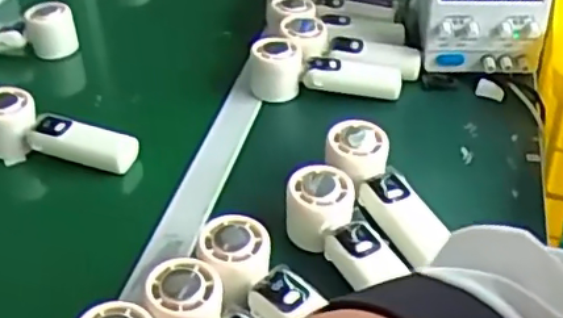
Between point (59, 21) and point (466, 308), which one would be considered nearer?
point (466, 308)

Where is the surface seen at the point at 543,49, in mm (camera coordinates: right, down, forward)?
(291, -122, 817)

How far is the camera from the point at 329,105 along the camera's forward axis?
832mm

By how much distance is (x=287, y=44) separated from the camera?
0.822 metres

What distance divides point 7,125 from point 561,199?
0.588 meters

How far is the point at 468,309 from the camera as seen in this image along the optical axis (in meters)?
0.225

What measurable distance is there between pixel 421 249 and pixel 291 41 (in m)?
0.321

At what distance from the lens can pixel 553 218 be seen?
0.818 metres

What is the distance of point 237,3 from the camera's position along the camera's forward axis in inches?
43.21

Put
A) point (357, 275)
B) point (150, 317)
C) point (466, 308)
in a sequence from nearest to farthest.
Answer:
1. point (466, 308)
2. point (150, 317)
3. point (357, 275)

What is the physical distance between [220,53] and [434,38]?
0.291 metres

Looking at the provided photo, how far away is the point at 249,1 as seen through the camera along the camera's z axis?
108.7cm

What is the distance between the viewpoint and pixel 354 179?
2.140ft

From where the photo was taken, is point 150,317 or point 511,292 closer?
point 511,292

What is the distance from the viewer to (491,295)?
0.752 ft

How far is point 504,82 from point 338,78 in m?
0.187

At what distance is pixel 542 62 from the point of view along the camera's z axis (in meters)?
0.827

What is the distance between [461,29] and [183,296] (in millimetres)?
464

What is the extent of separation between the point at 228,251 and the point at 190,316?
0.197 feet

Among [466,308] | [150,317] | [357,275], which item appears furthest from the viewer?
[357,275]

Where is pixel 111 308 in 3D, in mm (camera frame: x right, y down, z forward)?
(-119, 104, 517)

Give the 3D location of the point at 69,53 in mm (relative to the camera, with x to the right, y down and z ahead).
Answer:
(-270, -135, 937)

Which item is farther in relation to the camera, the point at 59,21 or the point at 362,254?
the point at 59,21
